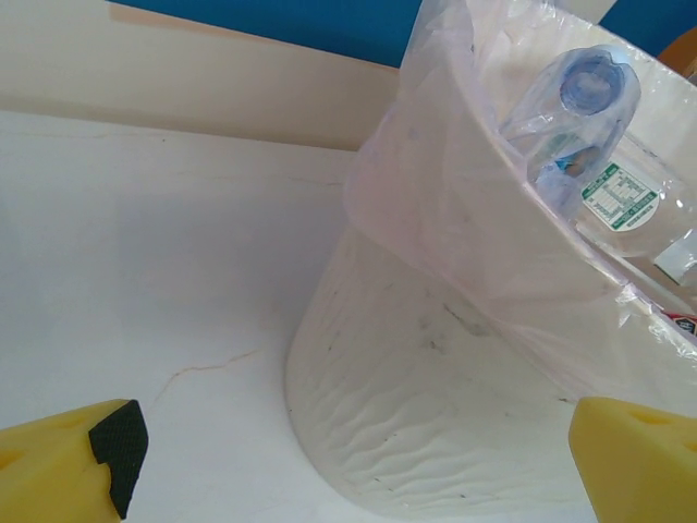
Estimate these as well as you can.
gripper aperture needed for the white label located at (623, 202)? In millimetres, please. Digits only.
38
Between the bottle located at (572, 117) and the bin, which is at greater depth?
bottle
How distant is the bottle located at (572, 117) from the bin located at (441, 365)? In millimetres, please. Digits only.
163
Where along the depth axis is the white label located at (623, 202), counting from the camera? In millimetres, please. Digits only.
255
